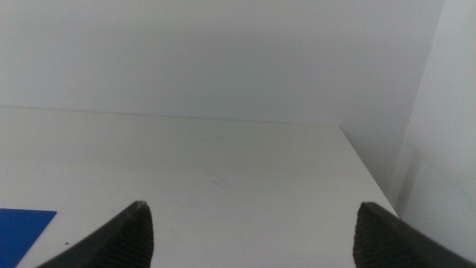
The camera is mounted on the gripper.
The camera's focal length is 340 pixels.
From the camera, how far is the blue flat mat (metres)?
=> 0.359
